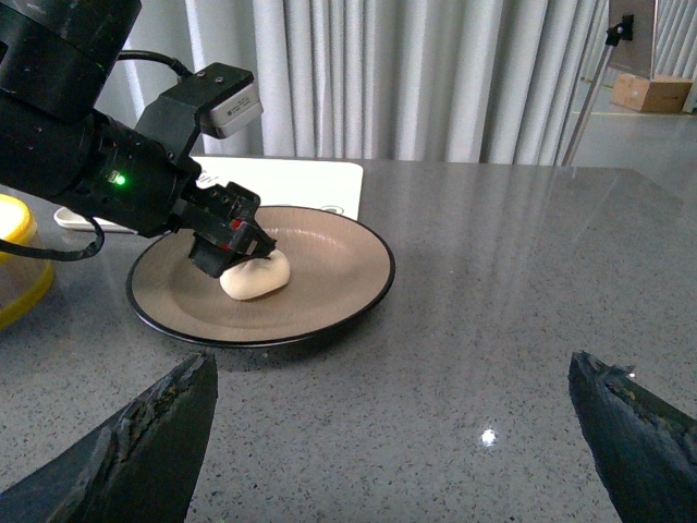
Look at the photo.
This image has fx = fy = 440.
Query: Give a pixel on the plate, and its distance along the optical axis in inches.
Result: (x=328, y=274), 15.5 inches
Query: farther from camera: the spot at pixel (x=231, y=87) or the spot at pixel (x=590, y=416)?
Result: spot at pixel (x=231, y=87)
